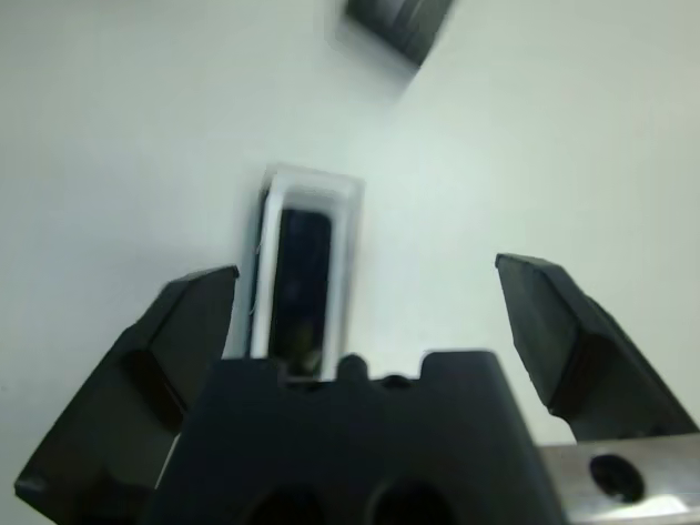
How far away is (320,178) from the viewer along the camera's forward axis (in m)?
0.174

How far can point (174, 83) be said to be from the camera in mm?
183

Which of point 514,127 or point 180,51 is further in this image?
point 514,127

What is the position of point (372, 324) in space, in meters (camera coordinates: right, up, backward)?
(0.013, -0.037, -0.196)

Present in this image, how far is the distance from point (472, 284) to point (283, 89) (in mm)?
165

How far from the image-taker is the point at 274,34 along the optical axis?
19.6 centimetres

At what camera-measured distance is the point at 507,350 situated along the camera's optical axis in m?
0.215

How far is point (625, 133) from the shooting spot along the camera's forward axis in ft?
0.840

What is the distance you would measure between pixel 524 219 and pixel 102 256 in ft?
0.834

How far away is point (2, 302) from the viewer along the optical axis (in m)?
0.157

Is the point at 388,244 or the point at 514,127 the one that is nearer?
the point at 388,244

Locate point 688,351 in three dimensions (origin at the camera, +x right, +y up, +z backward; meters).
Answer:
(0.279, -0.073, -0.253)

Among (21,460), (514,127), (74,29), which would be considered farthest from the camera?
(514,127)

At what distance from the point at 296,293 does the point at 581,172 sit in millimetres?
229

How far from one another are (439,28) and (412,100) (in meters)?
0.049

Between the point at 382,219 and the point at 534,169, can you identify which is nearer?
the point at 382,219

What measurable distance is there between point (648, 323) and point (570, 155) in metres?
0.145

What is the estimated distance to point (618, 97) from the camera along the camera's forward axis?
10.11 inches

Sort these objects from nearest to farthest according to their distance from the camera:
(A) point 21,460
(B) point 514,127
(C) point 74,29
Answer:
(A) point 21,460
(C) point 74,29
(B) point 514,127

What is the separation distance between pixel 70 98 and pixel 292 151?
11.2 centimetres

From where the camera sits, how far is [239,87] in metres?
0.190

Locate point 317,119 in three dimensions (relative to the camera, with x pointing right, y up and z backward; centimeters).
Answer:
(-1.9, 8.4, -19.9)

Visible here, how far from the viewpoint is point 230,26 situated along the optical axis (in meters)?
0.190
